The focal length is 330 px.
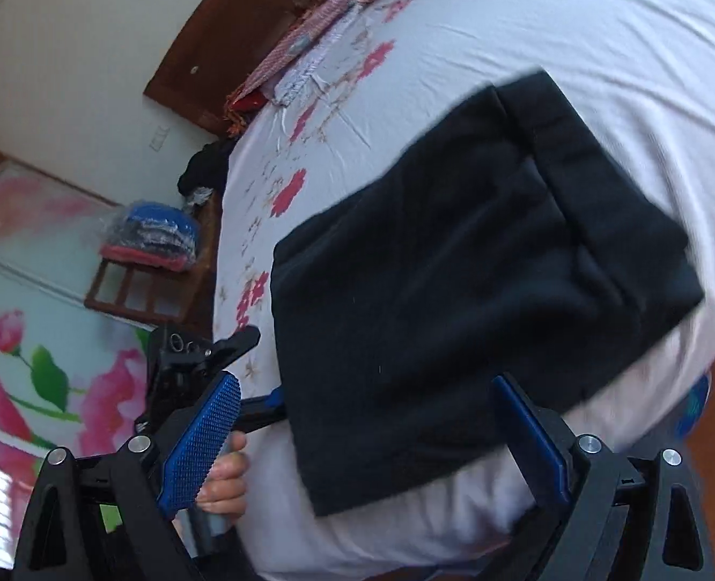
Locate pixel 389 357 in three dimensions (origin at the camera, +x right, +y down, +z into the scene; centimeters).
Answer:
(1.9, 4.0, 19.6)

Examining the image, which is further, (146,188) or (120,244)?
(146,188)

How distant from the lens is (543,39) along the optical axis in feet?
0.716

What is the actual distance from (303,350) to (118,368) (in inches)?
55.20

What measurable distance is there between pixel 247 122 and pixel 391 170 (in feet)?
4.608

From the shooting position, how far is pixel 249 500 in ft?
1.140

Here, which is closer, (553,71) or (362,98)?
(553,71)

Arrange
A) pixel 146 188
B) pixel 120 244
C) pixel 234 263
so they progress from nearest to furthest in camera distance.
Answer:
pixel 234 263, pixel 120 244, pixel 146 188

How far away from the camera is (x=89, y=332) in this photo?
3.762ft

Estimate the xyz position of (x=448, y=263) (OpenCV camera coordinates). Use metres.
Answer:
(0.050, -0.015, 0.178)

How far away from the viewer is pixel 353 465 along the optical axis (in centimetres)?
19.5

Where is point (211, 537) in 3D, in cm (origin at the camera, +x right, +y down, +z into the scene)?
(-12.6, 21.2, 20.3)

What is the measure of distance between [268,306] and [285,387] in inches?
7.95

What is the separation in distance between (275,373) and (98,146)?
2187 mm

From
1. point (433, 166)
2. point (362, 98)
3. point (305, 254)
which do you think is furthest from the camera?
point (362, 98)

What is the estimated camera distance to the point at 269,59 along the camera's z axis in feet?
3.608

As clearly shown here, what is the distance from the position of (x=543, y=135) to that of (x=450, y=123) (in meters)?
0.057

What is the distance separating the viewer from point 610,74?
0.520ft

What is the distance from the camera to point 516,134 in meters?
0.148

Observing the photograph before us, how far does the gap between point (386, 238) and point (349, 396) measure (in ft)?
0.363

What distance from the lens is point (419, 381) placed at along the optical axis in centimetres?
17.7

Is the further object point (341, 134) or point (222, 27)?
point (222, 27)

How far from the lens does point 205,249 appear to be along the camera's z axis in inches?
48.31
